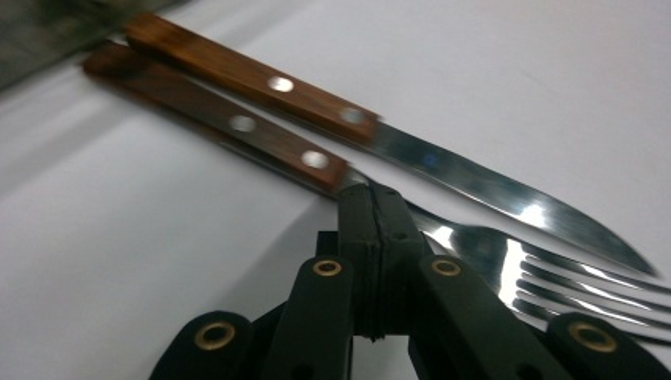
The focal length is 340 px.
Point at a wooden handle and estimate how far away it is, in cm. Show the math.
Location: (157, 37)
Edges: (129, 25), (373, 133)
Apparent size = √((373 - 129)² + (133 - 25)²) = 267 px
True size ≈ 9.6 cm
Depth = focal length · true size / apparent size = 340 · 9.6 / 267 = 12.2 cm
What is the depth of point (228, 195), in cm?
11.3
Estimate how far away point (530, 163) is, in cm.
13.3
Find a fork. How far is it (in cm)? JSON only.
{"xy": [546, 285], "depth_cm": 11.2}
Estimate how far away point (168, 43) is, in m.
0.122
